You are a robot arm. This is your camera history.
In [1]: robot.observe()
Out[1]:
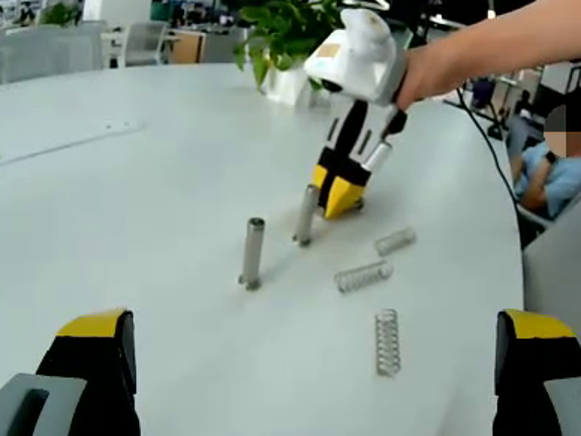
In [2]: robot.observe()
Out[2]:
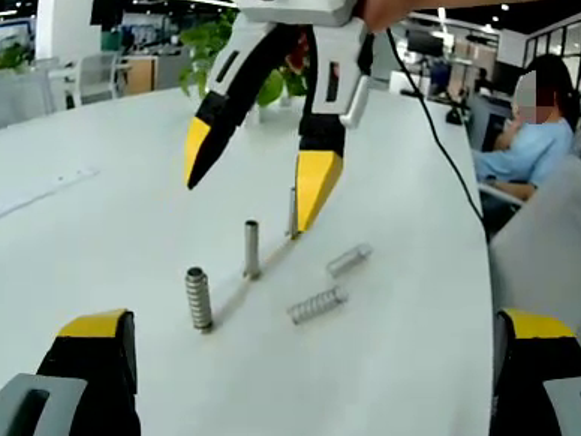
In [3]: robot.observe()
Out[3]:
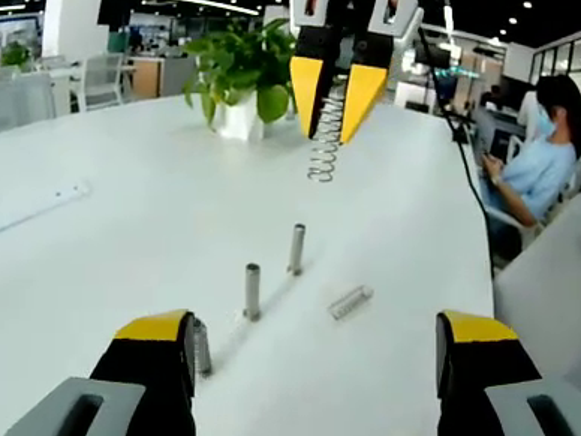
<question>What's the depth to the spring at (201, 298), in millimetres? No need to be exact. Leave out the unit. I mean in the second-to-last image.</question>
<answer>212</answer>
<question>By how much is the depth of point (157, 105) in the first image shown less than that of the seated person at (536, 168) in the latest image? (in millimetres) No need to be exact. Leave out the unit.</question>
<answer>282</answer>
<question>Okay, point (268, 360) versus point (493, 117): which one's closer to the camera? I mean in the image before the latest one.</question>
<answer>point (268, 360)</answer>
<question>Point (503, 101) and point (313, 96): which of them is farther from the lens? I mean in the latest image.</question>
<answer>point (503, 101)</answer>
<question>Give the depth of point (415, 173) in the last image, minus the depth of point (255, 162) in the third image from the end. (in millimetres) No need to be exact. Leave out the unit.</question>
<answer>252</answer>
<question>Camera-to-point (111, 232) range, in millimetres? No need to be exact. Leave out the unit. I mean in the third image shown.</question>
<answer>355</answer>
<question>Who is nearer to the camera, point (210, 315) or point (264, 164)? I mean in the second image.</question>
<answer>point (210, 315)</answer>
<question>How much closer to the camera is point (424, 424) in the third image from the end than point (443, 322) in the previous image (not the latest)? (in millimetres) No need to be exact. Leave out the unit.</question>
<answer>96</answer>
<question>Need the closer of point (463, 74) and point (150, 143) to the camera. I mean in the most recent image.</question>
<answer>point (150, 143)</answer>
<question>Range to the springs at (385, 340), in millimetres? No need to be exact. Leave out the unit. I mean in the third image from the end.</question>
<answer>213</answer>
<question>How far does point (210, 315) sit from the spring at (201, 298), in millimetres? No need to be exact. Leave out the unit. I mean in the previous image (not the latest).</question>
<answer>24</answer>
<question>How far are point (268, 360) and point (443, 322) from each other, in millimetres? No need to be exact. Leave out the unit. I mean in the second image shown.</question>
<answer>156</answer>
